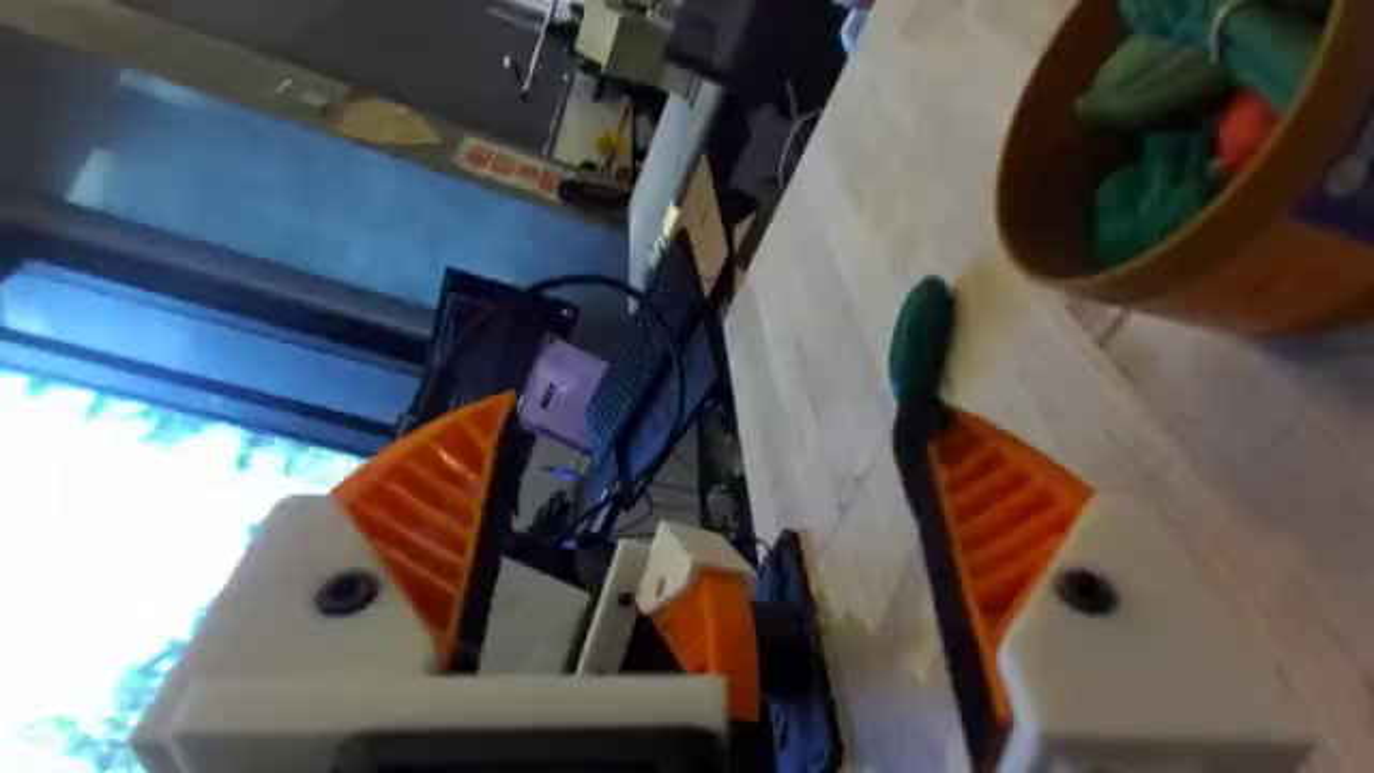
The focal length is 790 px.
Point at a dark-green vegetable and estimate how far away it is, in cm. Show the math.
Pixel: (924, 340)
Opposite edges: (891, 334), (948, 347)
Apparent span = √((948 − 891)² + (347 − 334)²) = 58 px
Physical span ≈ 3.7 cm
Depth = focal length × physical span ÷ apparent span = 790 × 3.7 ÷ 58 = 50.4 cm
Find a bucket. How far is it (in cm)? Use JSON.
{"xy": [1267, 237], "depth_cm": 22.9}
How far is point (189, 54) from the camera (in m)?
3.060
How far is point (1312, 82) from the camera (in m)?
0.202
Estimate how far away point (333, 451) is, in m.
3.490
